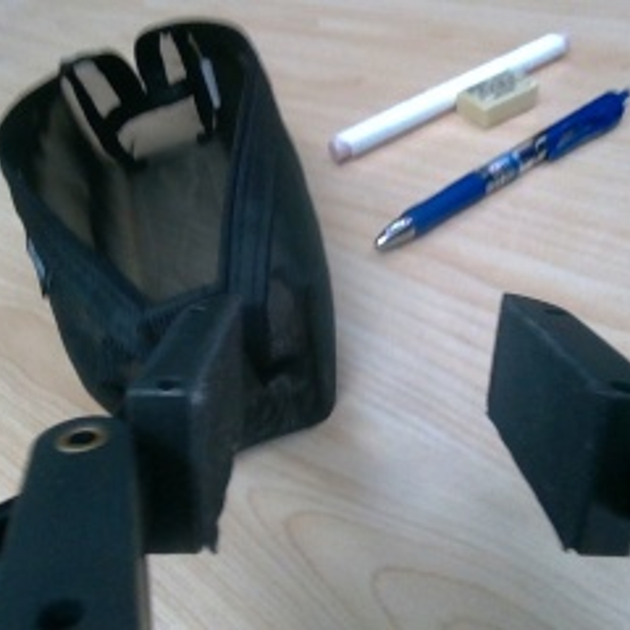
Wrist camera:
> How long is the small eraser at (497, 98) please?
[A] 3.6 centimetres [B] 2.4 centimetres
A
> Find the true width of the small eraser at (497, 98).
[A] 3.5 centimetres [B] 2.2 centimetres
B
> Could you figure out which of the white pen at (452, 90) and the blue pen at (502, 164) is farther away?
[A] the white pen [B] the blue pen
A
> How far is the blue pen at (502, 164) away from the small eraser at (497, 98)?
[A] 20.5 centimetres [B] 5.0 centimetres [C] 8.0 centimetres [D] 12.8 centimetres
B
